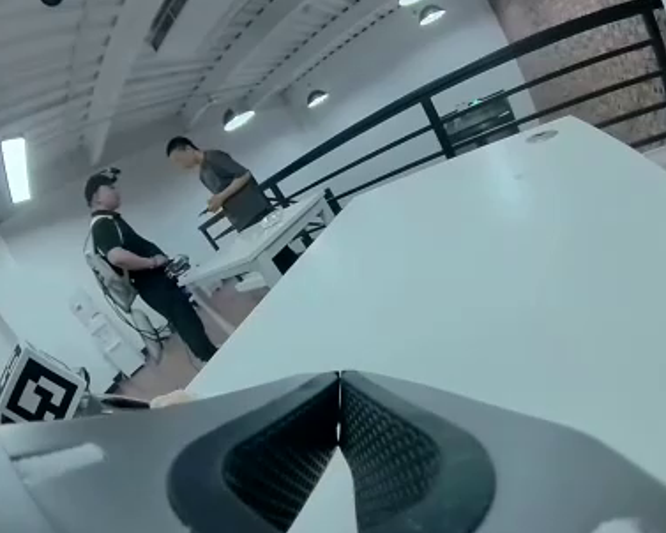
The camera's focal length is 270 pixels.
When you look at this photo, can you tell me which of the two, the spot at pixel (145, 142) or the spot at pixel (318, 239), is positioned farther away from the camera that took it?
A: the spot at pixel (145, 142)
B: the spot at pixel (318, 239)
A
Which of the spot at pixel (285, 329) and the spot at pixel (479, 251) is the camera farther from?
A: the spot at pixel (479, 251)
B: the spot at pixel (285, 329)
B
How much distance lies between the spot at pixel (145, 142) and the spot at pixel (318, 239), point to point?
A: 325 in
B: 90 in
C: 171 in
C
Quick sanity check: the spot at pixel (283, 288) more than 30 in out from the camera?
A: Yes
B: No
B
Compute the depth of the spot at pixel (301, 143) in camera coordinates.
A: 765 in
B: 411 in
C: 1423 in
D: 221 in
D
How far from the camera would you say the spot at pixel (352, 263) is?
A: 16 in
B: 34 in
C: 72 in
A
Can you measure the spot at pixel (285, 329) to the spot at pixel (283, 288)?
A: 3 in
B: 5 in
B
